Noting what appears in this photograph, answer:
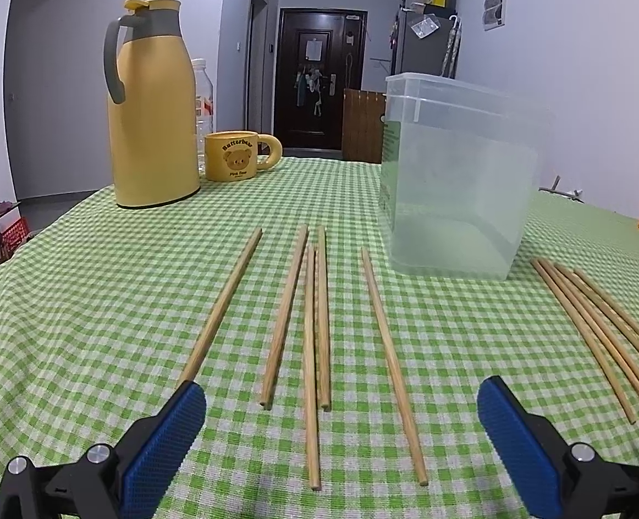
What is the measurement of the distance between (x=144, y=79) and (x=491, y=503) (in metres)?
0.542

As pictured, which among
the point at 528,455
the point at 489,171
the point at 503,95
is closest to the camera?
the point at 528,455

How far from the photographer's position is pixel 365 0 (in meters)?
3.629

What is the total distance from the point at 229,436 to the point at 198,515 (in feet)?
0.158

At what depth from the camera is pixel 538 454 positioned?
59mm

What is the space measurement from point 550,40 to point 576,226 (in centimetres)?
139.1

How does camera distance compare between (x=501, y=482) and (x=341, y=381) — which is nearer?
(x=501, y=482)

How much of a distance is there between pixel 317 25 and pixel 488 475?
503.5 cm

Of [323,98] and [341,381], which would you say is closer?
[341,381]

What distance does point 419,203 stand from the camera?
0.276m

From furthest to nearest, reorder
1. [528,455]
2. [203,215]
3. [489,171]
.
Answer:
[203,215] → [489,171] → [528,455]

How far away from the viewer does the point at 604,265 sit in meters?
0.367

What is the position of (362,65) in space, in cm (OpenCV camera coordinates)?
(55.1, -270.1, 411.4)

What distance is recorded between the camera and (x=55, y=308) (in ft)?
0.762

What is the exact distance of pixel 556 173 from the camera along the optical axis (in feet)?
4.091

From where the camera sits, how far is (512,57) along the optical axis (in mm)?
1549

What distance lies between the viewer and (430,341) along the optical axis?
0.228 m

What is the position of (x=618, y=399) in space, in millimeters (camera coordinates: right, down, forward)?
(227, 102, 164)

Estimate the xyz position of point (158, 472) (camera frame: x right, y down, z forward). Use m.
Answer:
(-0.044, 0.055, 0.069)

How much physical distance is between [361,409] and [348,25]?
4.963 metres

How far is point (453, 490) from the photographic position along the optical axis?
5.01 inches

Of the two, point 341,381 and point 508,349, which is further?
point 508,349

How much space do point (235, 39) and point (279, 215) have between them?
298.0cm
